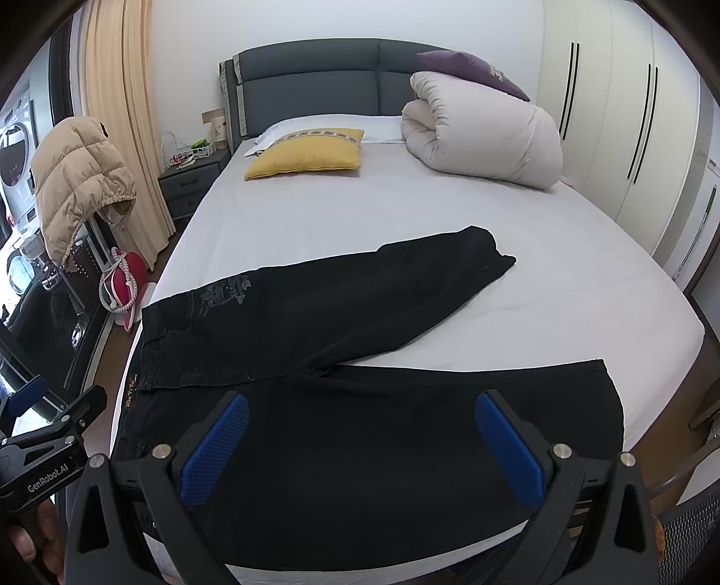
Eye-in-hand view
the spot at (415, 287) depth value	49.8 cm
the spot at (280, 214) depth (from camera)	70.1 cm
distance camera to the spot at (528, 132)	78.4 cm
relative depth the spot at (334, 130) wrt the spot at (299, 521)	76.4 cm
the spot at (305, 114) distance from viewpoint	149.3 cm
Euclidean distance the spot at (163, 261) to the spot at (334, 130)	128.3 cm
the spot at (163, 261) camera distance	141.7 cm
